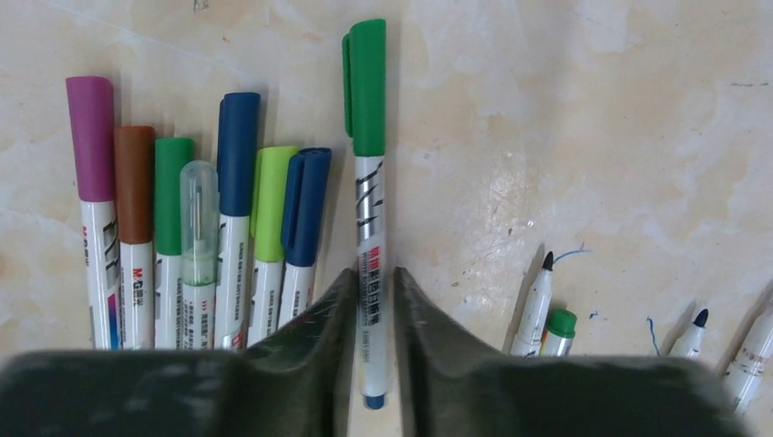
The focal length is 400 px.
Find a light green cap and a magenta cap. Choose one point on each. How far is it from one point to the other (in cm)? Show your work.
Light green cap: at (272, 163), depth ≈ 13.1 cm
Magenta cap: at (89, 88), depth ≈ 12.6 cm
Offset in the image plane ≈ 6.3 cm
Depth offset = 13.1 − 12.6 = 0.5 cm
Total distance = √(offset in the image plane² + depth offset²) = √(6.3² + 0.5²) = 6.3 cm
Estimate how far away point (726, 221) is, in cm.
14.4
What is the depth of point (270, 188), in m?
0.133
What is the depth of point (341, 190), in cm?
14.3
